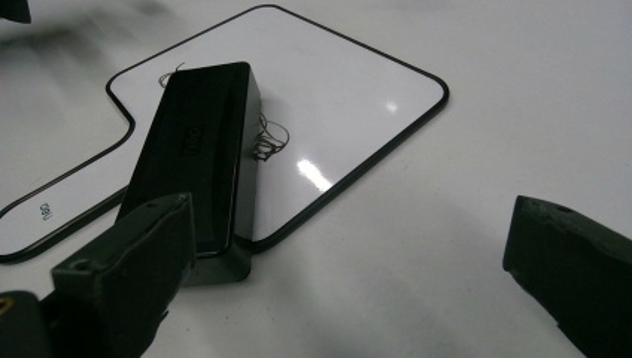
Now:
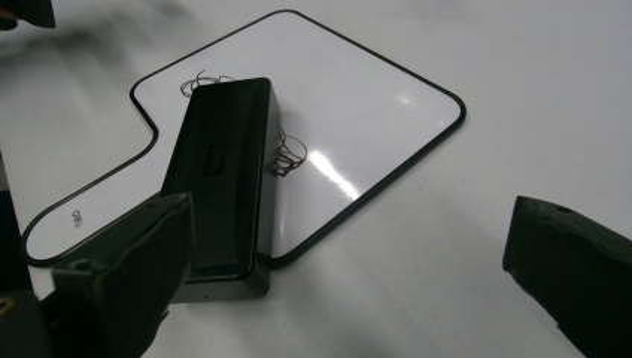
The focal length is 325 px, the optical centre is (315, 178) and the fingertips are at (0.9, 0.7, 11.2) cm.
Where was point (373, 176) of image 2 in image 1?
[357, 157]
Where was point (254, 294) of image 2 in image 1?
[233, 277]
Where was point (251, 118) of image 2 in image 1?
[229, 100]
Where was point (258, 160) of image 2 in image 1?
[237, 140]
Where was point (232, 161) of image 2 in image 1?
[209, 142]
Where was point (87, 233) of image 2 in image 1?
[55, 226]
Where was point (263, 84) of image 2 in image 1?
[241, 68]
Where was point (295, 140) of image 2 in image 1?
[277, 126]
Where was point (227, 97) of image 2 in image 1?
[204, 82]
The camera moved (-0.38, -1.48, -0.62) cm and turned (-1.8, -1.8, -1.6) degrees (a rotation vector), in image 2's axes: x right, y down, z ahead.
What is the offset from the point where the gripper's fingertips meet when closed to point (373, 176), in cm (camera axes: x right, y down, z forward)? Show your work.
In image 1: (357, 157)
Lens distortion: small
Corrected for the turn = (357, 157) rotated by (1.8, 1.8, 1.6) degrees = (368, 148)
Disparity in y = 148 − 176 = -28 px
Pixels from centre = 148 − 178 = -30 px
Depth = (focal length × move down − pixels from centre × move ahead) ÷ disparity = (325 × (-1.48) − (-30) × (-0.62)) ÷ (-28) = (-481 − 18.6) ÷ (-28) = -499.6 ÷ (-28) = 17.8 cm
Right of the camera = (x − centre x) × depth ÷ focal length = (373 − 315) × 17.8 ÷ 325 = 3.2 cm
Down from the camera = (y − centre y) × depth ÷ focal length = (176 − 178) × 17.8 ÷ 325 = -0.1 cm
From the fingertips = (right, down, depth) − fingertips = (3.2, -0.1, 17.8) − (0.9, 0.7, 11.2) = (2.3, -0.8, 6.6) cm
Between the fingers? no
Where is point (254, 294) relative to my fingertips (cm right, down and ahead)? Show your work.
In image 1: (233, 277)
Lens distortion: small
Corrected for the turn = (233, 277) rotated by (1.8, 1.8, 1.6) degrees = (242, 263)
Disparity in y = 263 − 294 = -31 px
Pixels from centre = 263 − 178 = 85 px
Depth = (focal length × move down − pixels from centre × move ahead) ÷ disparity = (325 × (-1.48) − 85 × (-0.62)) ÷ (-31) = (-481 − (-52.7)) ÷ (-31) = -428.3 ÷ (-31) = 13.8 cm
Right of the camera = (x − centre x) × depth ÷ focal length = (254 − 315) × 13.8 ÷ 325 = -2.6 cm
Down from the camera = (y − centre y) × depth ÷ focal length = (294 − 178) × 13.8 ÷ 325 = 4.9 cm
From the fingertips = (right, down, depth) − fingertips = (-2.6, 4.9, 13.8) − (0.9, 0.7, 11.2) = (-3.5, 4.2, 2.6) cm
Between the fingers? no
